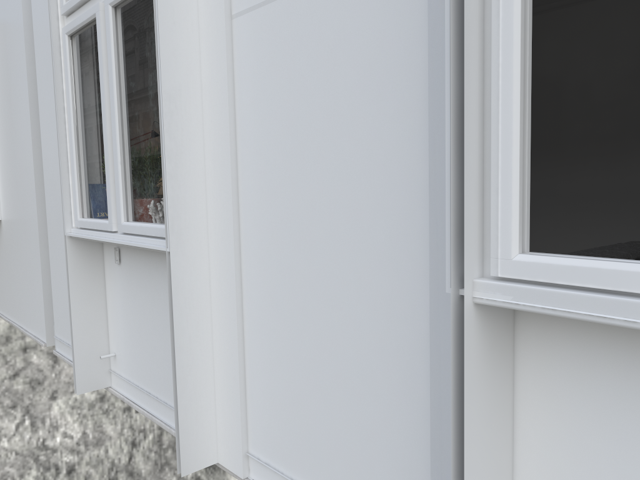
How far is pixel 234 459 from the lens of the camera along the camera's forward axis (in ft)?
6.35

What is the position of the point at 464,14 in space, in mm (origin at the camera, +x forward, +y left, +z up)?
(950, -248, 384)

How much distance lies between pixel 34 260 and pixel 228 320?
8.07 ft

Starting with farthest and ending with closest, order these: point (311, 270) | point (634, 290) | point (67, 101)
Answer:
point (67, 101)
point (311, 270)
point (634, 290)

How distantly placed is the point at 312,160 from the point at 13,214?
3.35m

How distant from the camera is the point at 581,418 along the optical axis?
1.03 m

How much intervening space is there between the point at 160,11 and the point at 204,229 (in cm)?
72

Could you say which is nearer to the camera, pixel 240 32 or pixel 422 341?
pixel 422 341

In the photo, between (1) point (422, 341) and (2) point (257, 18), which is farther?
(2) point (257, 18)

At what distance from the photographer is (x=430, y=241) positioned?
122 cm

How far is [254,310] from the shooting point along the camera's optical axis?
1.82 meters

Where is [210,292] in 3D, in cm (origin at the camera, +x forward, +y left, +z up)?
(196, 39, -19)

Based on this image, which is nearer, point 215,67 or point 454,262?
point 454,262

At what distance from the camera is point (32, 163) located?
3.57 m

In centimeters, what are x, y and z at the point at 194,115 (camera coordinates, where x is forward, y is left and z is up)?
(188, 43, 42)

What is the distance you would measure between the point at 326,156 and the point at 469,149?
575mm

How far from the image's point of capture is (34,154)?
11.7 feet

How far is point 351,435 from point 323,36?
108 centimetres

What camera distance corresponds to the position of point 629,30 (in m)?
5.19

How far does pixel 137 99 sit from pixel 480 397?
1.64 metres

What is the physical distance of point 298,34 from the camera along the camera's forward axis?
1.54m

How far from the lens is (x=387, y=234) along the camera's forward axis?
136cm

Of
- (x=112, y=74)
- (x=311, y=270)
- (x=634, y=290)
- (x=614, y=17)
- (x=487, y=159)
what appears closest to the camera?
(x=634, y=290)
